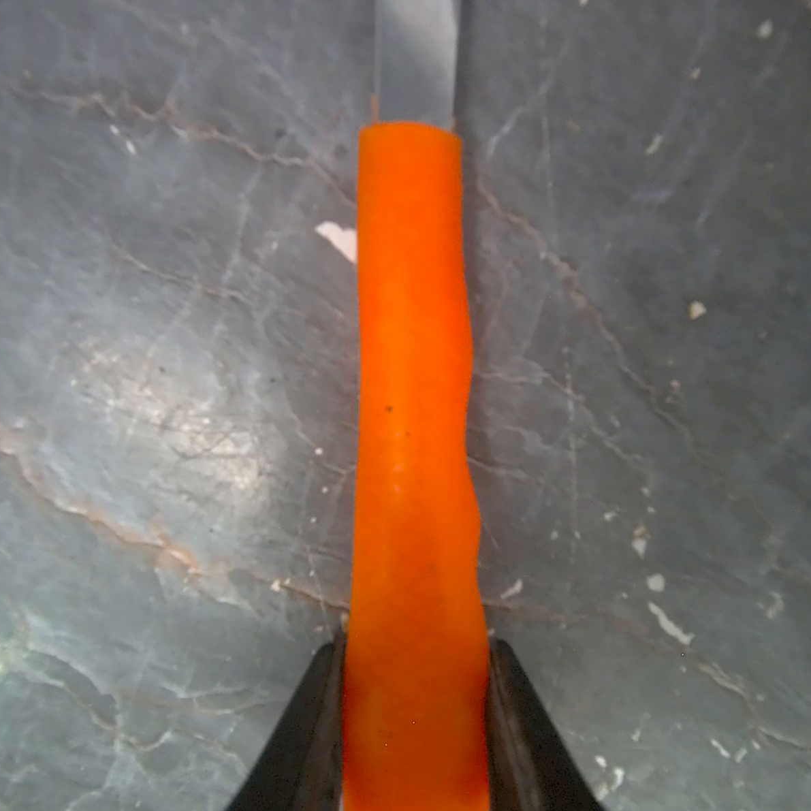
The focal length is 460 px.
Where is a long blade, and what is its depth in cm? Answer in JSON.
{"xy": [416, 56], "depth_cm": 7.4}
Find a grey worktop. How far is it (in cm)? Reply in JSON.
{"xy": [55, 355], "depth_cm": 8.1}
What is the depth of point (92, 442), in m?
0.085
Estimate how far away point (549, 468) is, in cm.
9.0
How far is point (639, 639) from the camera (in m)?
0.099
